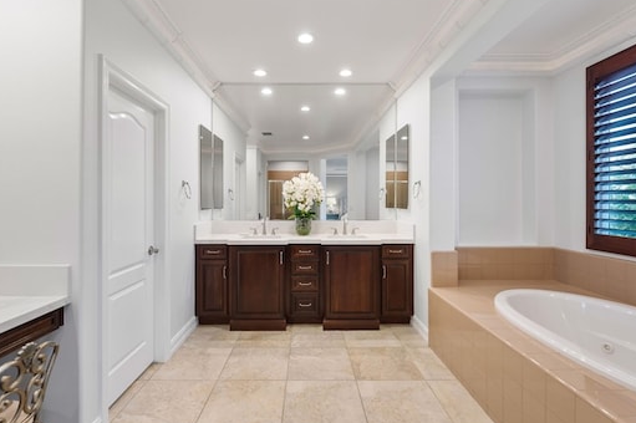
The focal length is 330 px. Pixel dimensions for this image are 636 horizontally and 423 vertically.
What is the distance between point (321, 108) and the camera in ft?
11.8

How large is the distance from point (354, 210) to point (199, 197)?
5.41ft

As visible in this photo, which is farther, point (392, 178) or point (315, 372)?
point (392, 178)

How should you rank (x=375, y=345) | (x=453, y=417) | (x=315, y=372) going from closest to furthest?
(x=453, y=417)
(x=315, y=372)
(x=375, y=345)

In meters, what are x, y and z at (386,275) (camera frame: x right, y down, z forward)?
(0.65, 0.62, 3.23)

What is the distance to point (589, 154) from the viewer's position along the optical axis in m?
2.81

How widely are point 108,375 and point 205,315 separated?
1.34m

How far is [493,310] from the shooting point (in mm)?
2285

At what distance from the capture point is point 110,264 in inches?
73.6

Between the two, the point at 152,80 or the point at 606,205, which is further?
the point at 606,205

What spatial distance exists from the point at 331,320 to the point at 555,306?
1.81 meters

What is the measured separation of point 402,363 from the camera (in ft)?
8.37

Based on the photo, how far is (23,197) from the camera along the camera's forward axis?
147 cm

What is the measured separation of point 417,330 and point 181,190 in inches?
97.9

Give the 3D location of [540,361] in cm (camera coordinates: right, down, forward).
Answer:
(101, 68, 157)

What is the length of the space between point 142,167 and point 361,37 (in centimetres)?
189

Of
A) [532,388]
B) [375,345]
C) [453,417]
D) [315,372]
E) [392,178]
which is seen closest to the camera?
[532,388]

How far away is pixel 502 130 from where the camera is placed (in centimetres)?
324

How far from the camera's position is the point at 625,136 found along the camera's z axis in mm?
2501

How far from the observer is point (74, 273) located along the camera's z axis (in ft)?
4.92

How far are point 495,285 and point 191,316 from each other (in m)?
2.78

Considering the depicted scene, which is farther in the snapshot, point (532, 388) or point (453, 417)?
point (453, 417)

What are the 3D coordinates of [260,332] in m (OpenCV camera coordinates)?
(-0.55, 1.15, 3.11)
